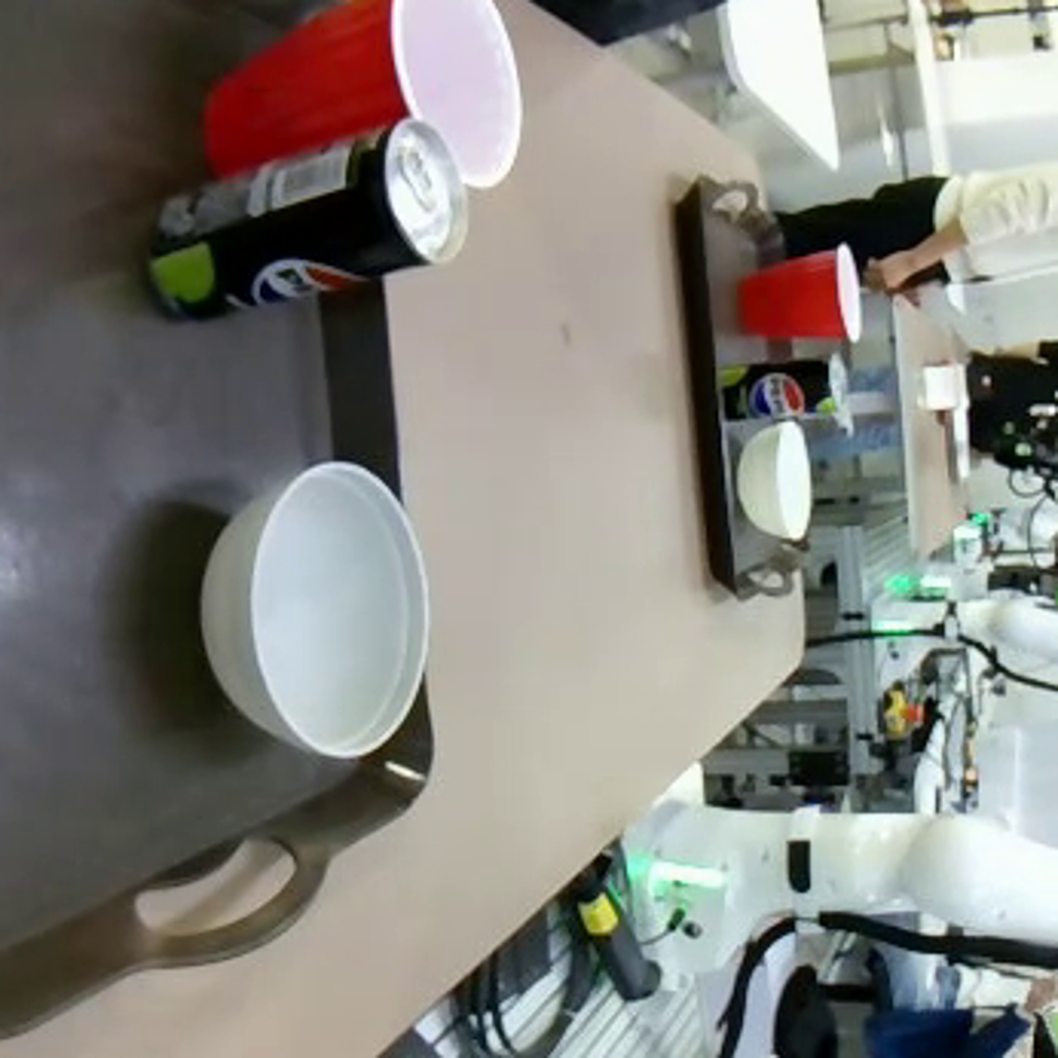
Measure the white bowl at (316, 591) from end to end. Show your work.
Real size ~ 11.5 cm
Edges: (314, 466), (314, 750)
Apparent size = 750 - 466 = 284 px
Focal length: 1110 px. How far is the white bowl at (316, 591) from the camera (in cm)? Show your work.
Depth = focal length * real size / apparent size = 1110 * 11.5 / 284 = 44.9 cm
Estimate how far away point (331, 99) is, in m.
0.38
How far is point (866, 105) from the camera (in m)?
4.32
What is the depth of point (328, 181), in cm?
34.8
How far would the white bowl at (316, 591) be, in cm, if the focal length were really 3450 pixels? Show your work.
Depth = focal length * real size / apparent size = 3450 * 11.5 / 284 = 139.7 cm
